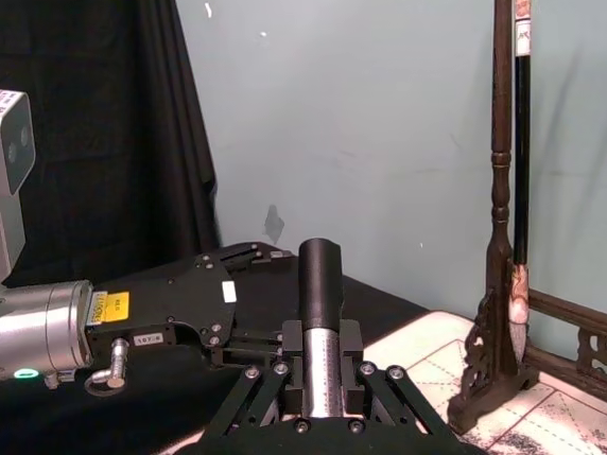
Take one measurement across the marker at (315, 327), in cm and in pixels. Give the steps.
Actual span ≈ 1.4 cm
Edges: (302, 327), (339, 327)
Span in pixels = 339 − 302 = 37 px
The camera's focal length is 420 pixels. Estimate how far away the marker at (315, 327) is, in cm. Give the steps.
Depth = focal length × actual span ÷ span in pixels = 420 × 1.4 ÷ 37 = 15.9 cm
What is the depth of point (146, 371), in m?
0.42
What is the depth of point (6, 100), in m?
0.19
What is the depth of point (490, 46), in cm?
38.8
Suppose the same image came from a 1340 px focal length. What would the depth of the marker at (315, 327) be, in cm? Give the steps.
Depth = focal length × actual span ÷ span in pixels = 1340 × 1.4 ÷ 37 = 50.7 cm
